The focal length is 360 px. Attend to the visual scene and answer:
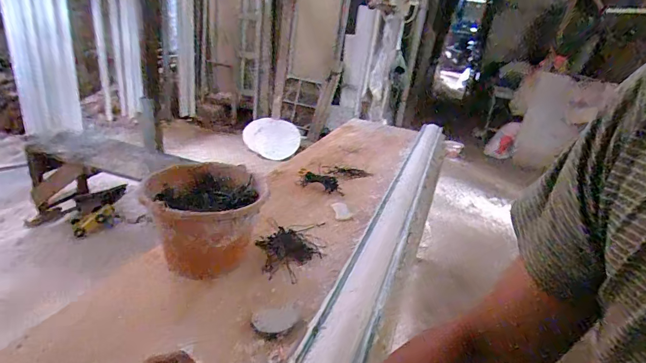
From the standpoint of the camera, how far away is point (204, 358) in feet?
2.06

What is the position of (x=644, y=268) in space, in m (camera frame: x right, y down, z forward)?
(0.185, 0.050, 0.206)

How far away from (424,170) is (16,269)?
198.0 centimetres

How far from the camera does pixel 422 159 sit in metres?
1.67

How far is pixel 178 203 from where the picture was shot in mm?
814

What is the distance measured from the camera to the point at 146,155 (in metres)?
2.08

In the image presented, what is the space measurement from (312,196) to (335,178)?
0.19m

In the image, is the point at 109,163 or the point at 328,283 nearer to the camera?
the point at 328,283

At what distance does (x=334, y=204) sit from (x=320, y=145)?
0.72 metres

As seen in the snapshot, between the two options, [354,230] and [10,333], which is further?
[10,333]

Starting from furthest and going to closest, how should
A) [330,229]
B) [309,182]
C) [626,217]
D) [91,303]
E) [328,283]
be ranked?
1. [309,182]
2. [330,229]
3. [328,283]
4. [91,303]
5. [626,217]

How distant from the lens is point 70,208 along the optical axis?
7.695 ft

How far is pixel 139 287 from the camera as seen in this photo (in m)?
0.77

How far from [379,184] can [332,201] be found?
298 millimetres

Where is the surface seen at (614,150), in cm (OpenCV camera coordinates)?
(19.2, -2.0, 23.6)

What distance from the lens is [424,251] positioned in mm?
2512

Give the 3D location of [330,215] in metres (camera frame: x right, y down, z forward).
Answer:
(0.026, 0.111, 1.162)

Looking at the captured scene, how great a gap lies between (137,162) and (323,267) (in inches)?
62.45

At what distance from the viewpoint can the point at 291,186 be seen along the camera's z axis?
4.424ft

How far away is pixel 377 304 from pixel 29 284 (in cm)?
188.8

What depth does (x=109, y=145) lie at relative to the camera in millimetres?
2104

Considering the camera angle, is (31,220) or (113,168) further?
(31,220)

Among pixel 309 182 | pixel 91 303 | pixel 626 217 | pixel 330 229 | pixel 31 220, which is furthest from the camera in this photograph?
pixel 31 220
